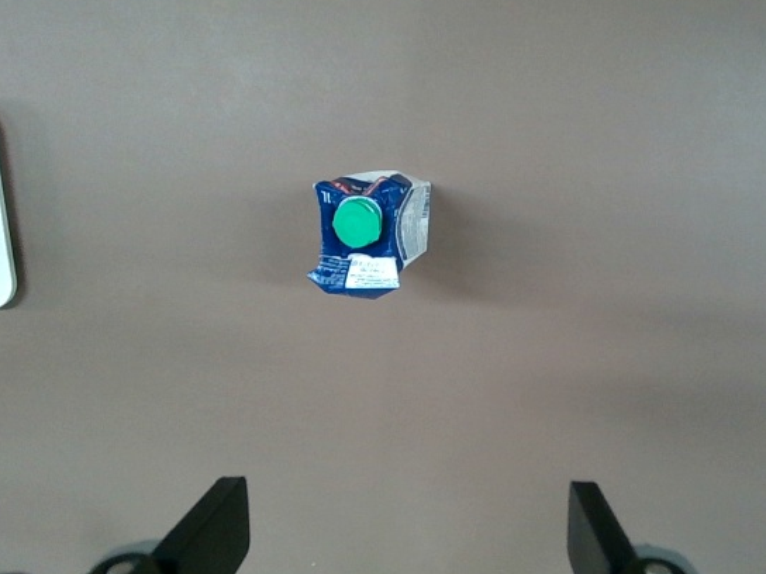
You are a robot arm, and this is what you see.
Operator: Check whether the end effector's approach axis comes within 5 centimeters of the green cap.
Robot: No.
Operator: In the direction the gripper is pointing, how far off is the green cap, in cm? Round it.
Robot: Something like 21 centimeters.
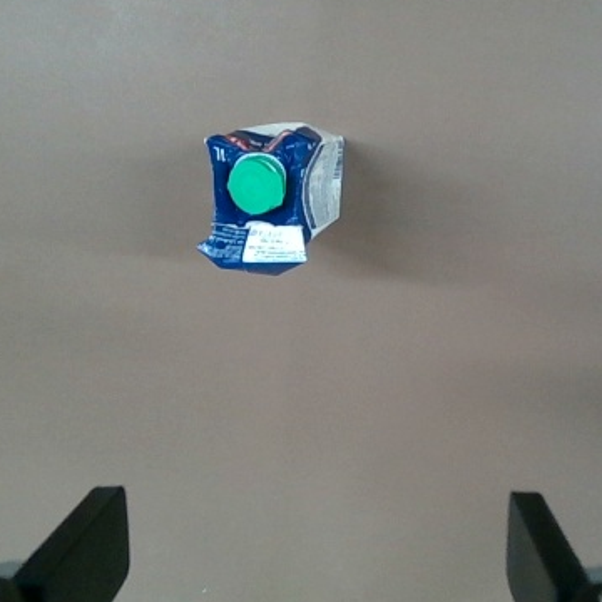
Operator: In the direction the gripper is pointing, how far off is the green cap, in cm? Round it.
Robot: Something like 21 centimeters.
